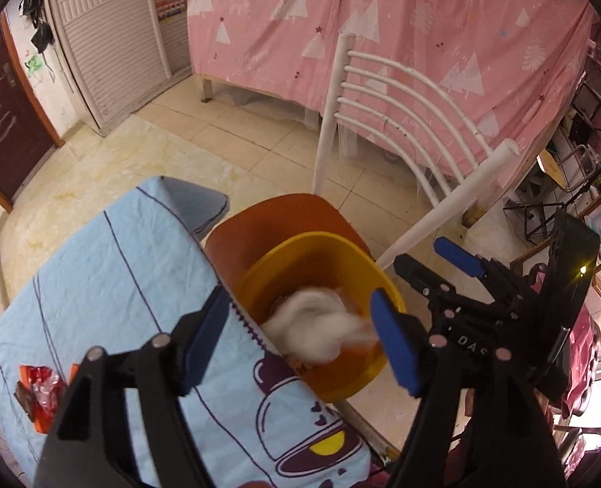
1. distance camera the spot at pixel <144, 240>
0.228 m.
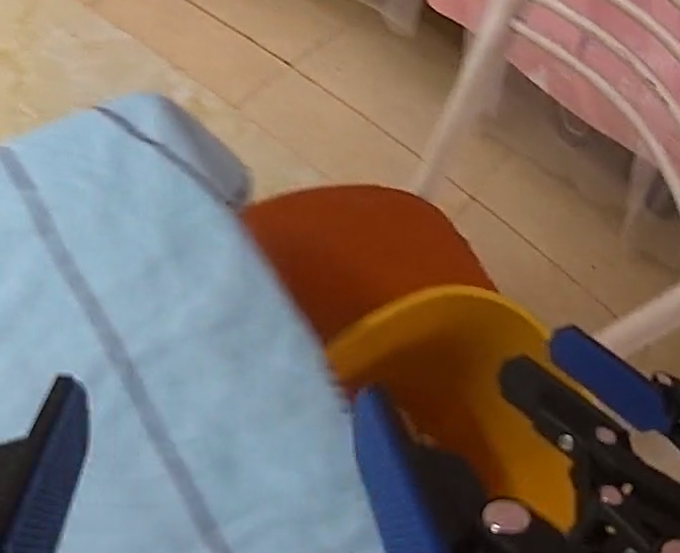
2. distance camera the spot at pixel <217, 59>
1.336 m.
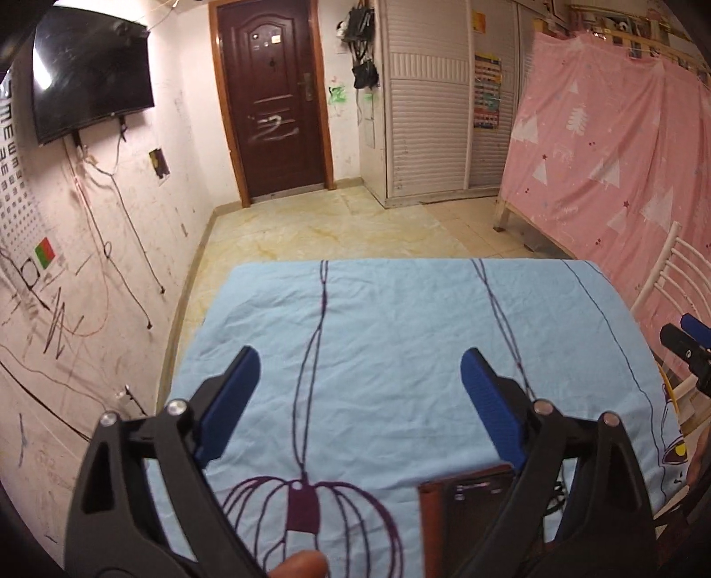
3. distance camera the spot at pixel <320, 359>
0.252 m.
